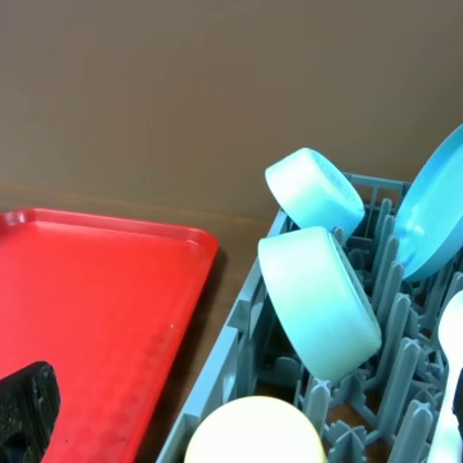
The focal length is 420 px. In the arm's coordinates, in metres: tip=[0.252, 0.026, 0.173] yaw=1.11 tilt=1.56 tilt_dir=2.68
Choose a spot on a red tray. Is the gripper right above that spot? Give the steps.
Red tray: at (64, 288)
Where the gripper would land: below the image
Gap right in the image ≈ -0.188 m
Gap up in the image ≈ 0.294 m
Image right, in the arm's axes = (cos(yaw), sin(yaw)) = (cos(1.11), sin(1.11)) = (0.445, 0.896)
Image up, in the arm's axes = (-sin(yaw), cos(yaw)) = (-0.896, 0.445)
Move = gap right × image right + gap up × image up = -0.188 × (0.445, 0.896) + 0.294 × (-0.896, 0.445) = (-0.347, -0.038) m
Goal = tip + move = (0.252, 0.026) + (-0.347, -0.038) = (-0.095, -0.012) m
Length of the move = √((-0.347)² + (-0.038)²) = 0.349 m
Lined up (within 0.02 m)? 0.349 ≥ 0.02, so no
